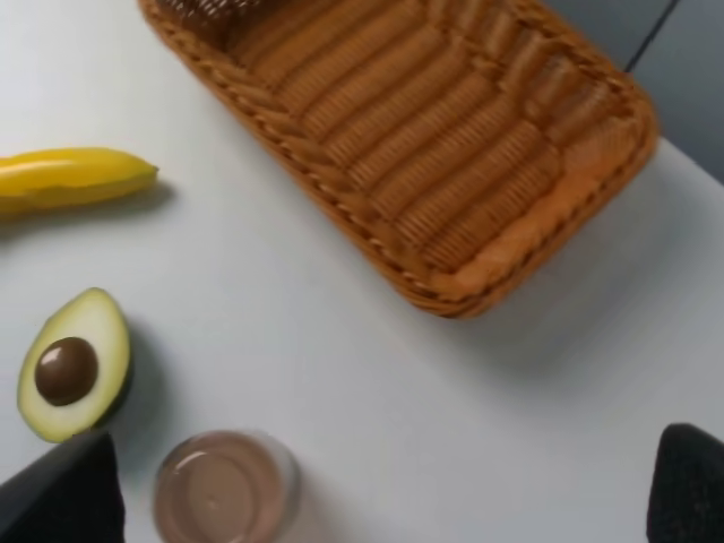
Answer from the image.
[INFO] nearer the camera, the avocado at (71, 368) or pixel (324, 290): avocado at (71, 368)
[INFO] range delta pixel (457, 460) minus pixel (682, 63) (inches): -4.0
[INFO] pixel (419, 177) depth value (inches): 18.5
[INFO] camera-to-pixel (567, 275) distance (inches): 18.6
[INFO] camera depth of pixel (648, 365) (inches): 18.0
